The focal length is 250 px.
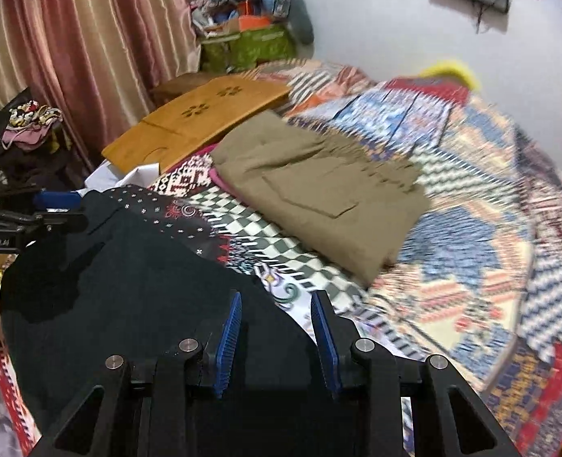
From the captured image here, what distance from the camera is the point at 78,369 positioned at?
0.374 ft

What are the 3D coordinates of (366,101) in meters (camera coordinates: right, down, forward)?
(0.196, -0.291, 0.499)

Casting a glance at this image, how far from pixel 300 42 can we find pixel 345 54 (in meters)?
0.313

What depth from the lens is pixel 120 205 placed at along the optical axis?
0.231 m

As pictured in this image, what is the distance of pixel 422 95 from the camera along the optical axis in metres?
0.454

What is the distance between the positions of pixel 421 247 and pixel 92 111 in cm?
160.2

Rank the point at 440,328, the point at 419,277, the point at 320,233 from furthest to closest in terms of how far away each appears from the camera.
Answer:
the point at 320,233, the point at 419,277, the point at 440,328

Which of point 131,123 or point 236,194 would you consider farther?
point 131,123

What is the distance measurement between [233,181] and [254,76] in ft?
2.434

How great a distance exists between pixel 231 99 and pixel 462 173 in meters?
0.614

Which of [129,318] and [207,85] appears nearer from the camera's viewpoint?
[129,318]

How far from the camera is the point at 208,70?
1.396 meters

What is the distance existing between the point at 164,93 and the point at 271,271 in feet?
3.829

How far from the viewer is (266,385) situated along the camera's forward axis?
0.112 m

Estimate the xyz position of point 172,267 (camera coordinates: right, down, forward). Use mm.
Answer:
(-85, 30, 182)

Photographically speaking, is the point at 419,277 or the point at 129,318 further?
the point at 419,277

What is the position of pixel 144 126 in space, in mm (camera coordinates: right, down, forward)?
(-401, -305, 616)

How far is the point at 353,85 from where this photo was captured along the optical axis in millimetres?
772

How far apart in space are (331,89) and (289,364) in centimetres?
88.3

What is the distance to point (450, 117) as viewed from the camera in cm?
40.1

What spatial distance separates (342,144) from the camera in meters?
0.351

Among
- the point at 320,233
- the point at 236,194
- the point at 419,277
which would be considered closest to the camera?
the point at 419,277

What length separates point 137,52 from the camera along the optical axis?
104.0cm
